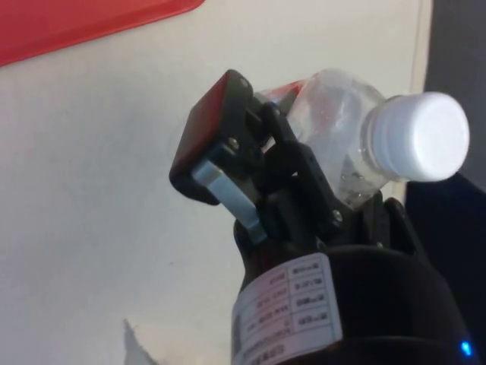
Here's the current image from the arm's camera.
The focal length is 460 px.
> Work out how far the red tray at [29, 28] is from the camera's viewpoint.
38.6 cm
